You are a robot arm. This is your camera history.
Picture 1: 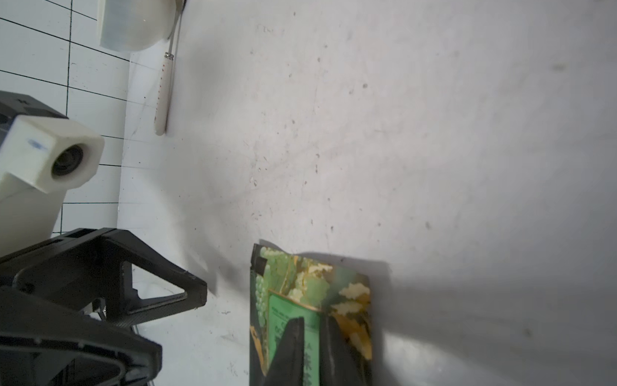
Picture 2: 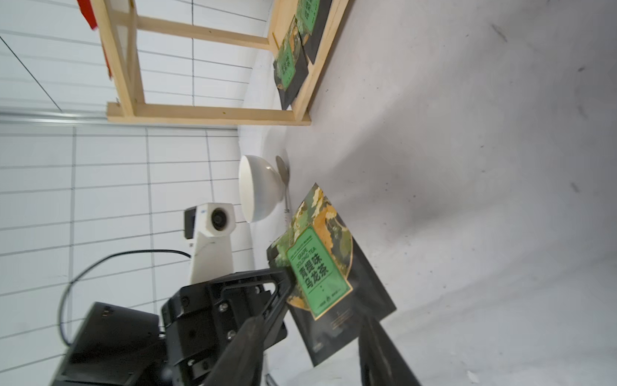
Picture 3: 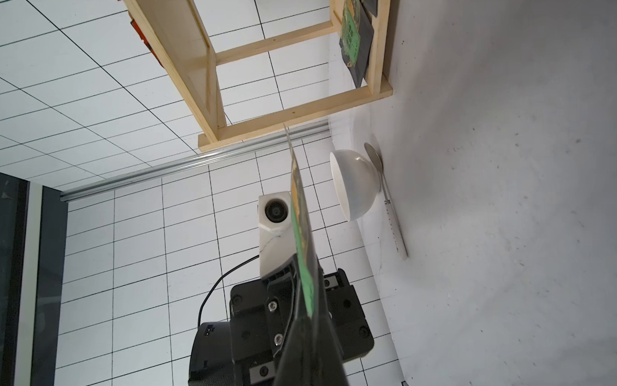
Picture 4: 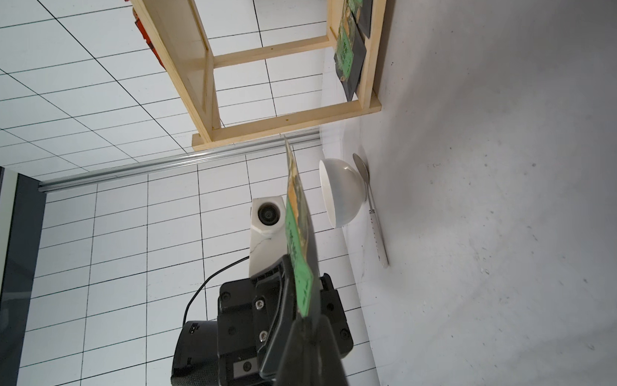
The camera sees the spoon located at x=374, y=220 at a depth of 404 mm.
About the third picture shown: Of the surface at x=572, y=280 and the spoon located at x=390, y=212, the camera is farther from the spoon located at x=390, y=212.
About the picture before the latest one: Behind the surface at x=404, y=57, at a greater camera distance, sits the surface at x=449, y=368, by 78 mm.
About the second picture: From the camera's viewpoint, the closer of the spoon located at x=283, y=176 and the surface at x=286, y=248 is the surface at x=286, y=248.
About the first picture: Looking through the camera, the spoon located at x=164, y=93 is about 286 mm away.
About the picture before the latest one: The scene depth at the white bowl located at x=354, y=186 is 388 mm.
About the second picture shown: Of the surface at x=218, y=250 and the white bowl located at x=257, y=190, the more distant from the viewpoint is the white bowl located at x=257, y=190.
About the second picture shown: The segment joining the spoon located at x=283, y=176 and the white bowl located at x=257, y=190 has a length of 59 mm.
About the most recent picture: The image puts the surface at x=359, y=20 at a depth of 260 mm.
